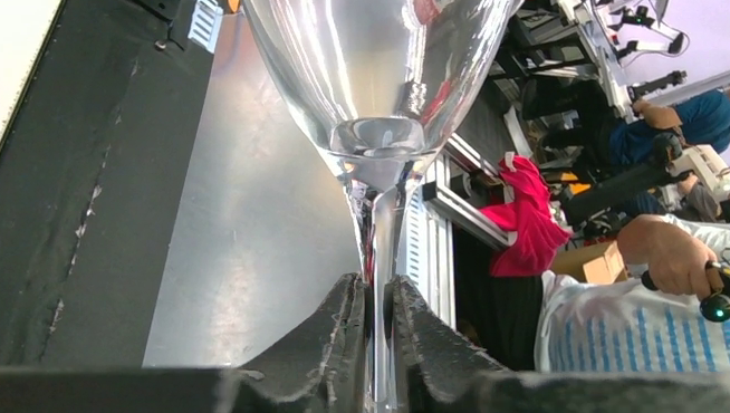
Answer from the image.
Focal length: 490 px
Q: Estimate how far from the lens the bowl at pixel (378, 42) is. A rough figure will do.
A: 10 cm
Q: Guess how far the spot at pixel (93, 6) is from the lens. A rough figure will do.
A: 42 cm
Q: Can you tell how far the spot at pixel (174, 145) is from the camera? A rough figure will do.
A: 44 cm
Q: Judge whether the spot at pixel (574, 0) lies more than 100 cm away from the camera. Write 1 for yes and 0 for no.
A: 1
Q: When you look at this photo, can you tell me which of the two, the spot at pixel (180, 274) or the spot at pixel (624, 188), is positioned farther away from the camera that took it?
A: the spot at pixel (624, 188)
Q: Estimate the real-world distance between the spot at pixel (574, 0) and the bowl at pixel (378, 42). A rough figure will do.
A: 242 cm
Q: i need the depth for the spot at pixel (370, 23)
A rough figure will do.
A: 10 cm
